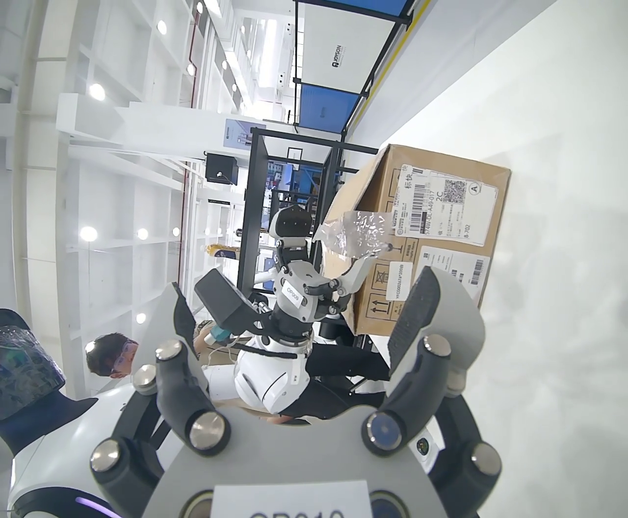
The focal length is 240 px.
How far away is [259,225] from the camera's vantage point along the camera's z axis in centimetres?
126.5

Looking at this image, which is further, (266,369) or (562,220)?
(266,369)

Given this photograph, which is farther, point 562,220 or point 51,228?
point 51,228

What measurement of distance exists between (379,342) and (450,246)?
1.223ft

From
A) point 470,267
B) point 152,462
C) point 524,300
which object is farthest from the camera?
point 470,267

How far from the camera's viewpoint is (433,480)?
0.062 metres

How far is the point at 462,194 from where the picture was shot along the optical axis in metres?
0.292

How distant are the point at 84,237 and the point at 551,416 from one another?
4714mm

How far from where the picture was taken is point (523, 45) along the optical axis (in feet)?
0.869

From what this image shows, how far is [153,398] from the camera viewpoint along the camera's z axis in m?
0.073

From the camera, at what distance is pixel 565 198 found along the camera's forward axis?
8.15 inches

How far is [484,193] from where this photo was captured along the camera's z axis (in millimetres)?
293

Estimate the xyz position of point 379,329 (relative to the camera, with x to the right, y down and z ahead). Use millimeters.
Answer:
(90, 96, 306)

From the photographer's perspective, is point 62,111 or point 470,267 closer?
point 470,267

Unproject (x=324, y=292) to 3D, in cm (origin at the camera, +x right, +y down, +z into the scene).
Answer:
(1.6, 3.9, 25.2)

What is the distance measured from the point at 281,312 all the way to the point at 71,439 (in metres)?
0.410

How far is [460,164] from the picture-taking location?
28.8 centimetres

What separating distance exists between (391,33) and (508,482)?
347.1cm

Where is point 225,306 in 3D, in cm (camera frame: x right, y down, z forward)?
(-7.9, 4.8, 22.5)

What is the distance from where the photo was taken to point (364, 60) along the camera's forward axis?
283.8 cm

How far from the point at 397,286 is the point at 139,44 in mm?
5163

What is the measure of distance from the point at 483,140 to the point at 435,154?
0.367ft

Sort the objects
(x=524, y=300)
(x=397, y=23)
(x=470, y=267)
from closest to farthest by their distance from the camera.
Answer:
(x=524, y=300), (x=470, y=267), (x=397, y=23)
